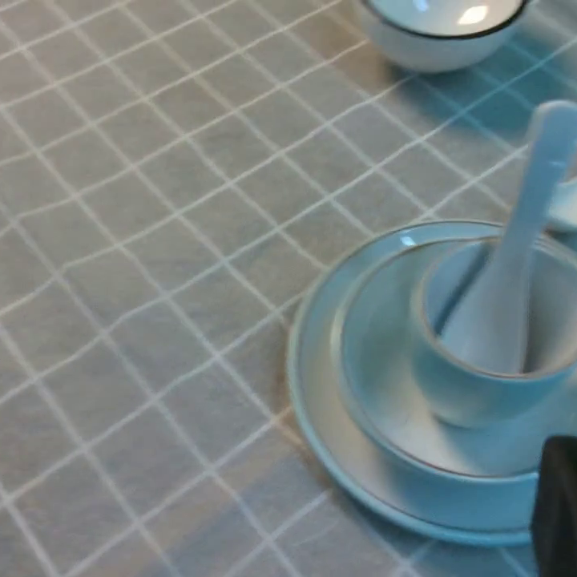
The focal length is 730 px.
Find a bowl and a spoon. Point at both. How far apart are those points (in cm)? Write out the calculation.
Bowl: at (429, 37), depth: about 44.6 cm
Spoon: at (482, 335), depth: about 32.2 cm
Offset in the image plane: about 17.7 cm
Depth offset = 44.6 - 32.2 = 12.4 cm
Straight-line distance = sqrt(offset in the image plane^2 + depth offset^2) = sqrt(17.7^2 + 12.4^2) = 21.6 cm
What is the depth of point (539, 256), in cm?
31.2
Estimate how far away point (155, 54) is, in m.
0.509
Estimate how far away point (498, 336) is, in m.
0.323
